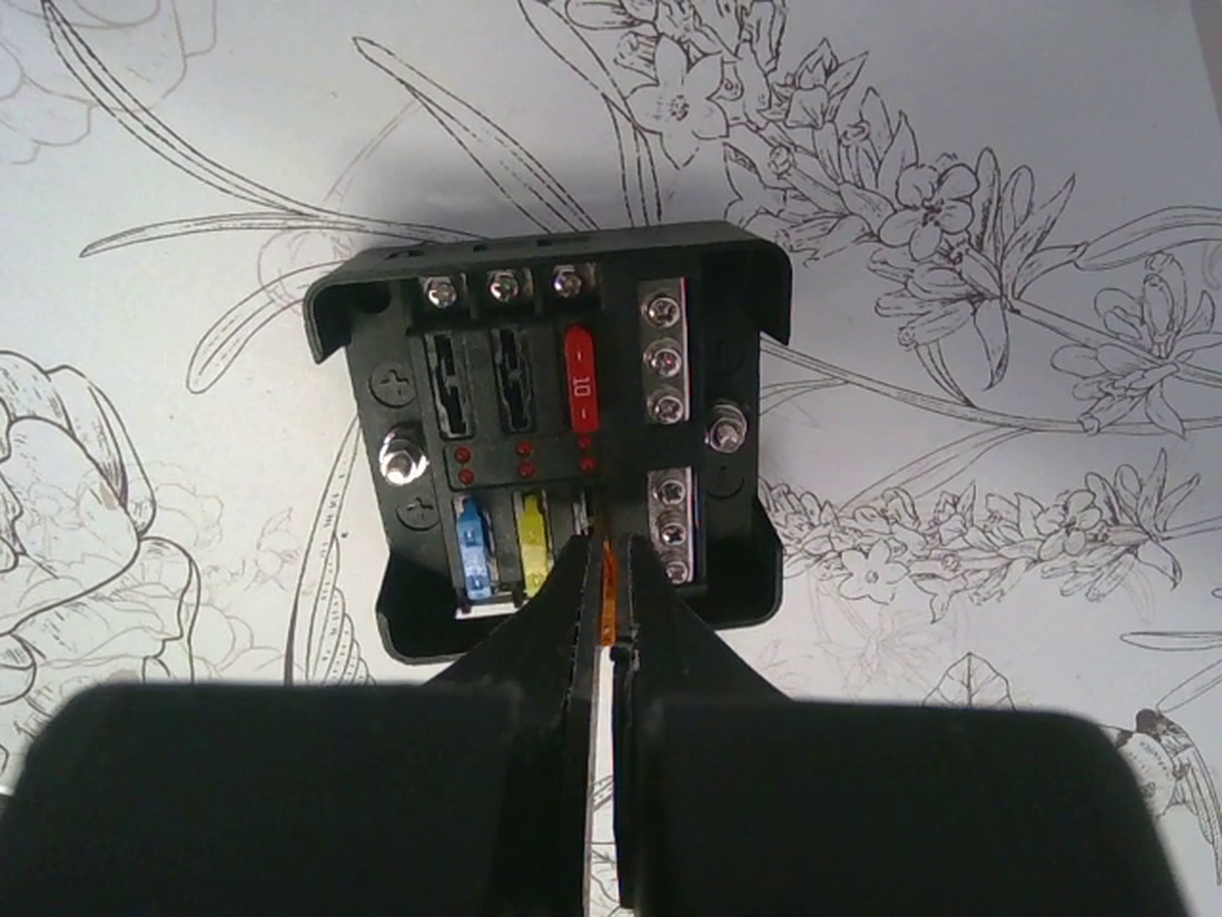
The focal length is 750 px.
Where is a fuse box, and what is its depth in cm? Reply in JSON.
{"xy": [554, 383], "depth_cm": 14.8}
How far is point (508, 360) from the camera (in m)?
0.146
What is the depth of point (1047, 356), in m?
0.186
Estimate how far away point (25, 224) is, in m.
0.151
